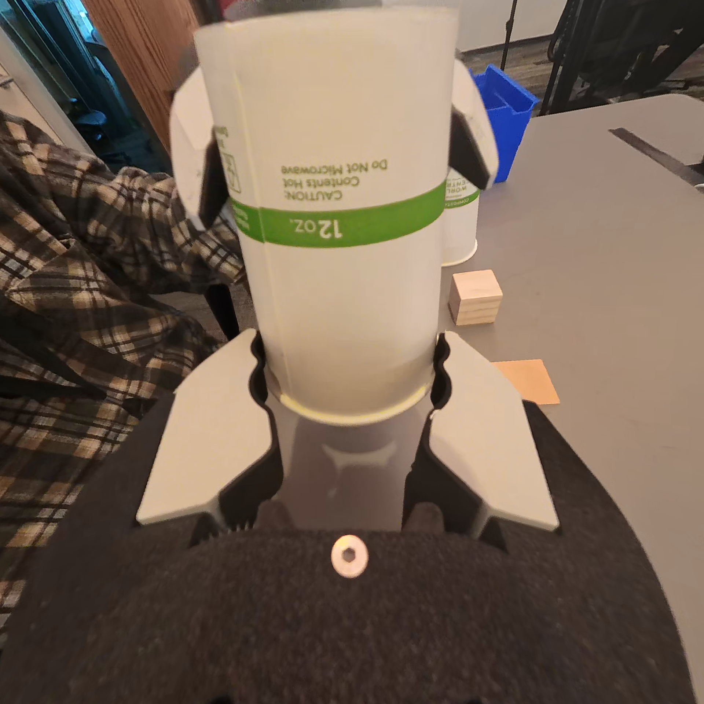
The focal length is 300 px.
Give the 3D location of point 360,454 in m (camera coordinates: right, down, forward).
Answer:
(0.007, 0.086, 0.248)

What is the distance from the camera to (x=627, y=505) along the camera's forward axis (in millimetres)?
200

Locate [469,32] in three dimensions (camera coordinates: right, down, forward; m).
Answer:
(1.452, -3.931, 3.638)

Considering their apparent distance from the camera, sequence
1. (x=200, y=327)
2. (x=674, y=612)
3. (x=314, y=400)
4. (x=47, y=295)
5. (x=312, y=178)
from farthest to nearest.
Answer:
(x=200, y=327)
(x=47, y=295)
(x=674, y=612)
(x=314, y=400)
(x=312, y=178)

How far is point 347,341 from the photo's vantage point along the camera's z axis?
9.2cm

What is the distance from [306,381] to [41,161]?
41.0 cm

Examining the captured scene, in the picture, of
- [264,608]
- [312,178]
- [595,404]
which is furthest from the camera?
[595,404]

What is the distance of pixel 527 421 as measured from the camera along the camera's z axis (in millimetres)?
81

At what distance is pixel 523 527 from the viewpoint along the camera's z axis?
58mm

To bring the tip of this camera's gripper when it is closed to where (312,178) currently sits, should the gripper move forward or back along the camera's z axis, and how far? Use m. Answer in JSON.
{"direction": "back", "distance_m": 0.076}

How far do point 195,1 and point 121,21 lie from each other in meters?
0.13

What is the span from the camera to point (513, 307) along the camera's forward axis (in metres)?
0.32

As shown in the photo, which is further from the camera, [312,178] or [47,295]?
[47,295]

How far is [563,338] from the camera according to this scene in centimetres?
28.4

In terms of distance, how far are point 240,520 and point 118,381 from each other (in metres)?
0.32

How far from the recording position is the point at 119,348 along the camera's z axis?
317 millimetres

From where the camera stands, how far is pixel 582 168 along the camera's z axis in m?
0.46

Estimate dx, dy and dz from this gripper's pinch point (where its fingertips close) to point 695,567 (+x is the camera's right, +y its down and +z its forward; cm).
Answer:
(20.6, 13.8, 3.3)

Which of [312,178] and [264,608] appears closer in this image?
[264,608]

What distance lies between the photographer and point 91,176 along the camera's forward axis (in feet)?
1.10

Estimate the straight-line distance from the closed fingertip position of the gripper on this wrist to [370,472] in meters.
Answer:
0.14

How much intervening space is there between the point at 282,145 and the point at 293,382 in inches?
2.81

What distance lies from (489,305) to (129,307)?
0.39 m

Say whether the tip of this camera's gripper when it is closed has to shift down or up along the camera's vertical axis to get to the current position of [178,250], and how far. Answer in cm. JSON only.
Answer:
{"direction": "up", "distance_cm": 11.8}

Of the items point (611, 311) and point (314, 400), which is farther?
point (611, 311)

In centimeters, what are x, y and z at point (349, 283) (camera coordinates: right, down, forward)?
(-0.1, -1.9, 8.2)

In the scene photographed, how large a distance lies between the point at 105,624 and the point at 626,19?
2.73 meters
